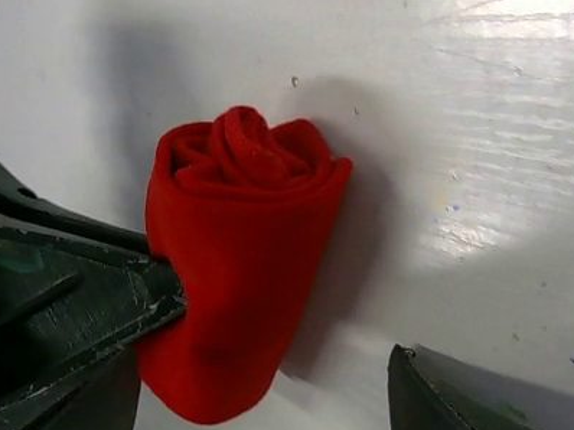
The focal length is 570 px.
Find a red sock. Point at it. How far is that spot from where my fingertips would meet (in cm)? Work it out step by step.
Where the fingertips would meet: at (260, 364), depth: about 14.9 cm
Red sock: at (245, 195), depth: about 13.5 cm
Ahead = object depth - fingertip depth = 13.5 - 14.9 = -1.4 cm
Right of the fingertips: about -0.3 cm
Down from the fingertips: about -4.2 cm
Distance = sqrt(ahead^2 + right^2 + down^2) = sqrt((-1.4)^2 + (-0.3)^2 + (-4.2)^2) = 4.4 cm
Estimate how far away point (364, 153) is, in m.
0.144
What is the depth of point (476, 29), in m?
0.114
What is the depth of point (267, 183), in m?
0.139
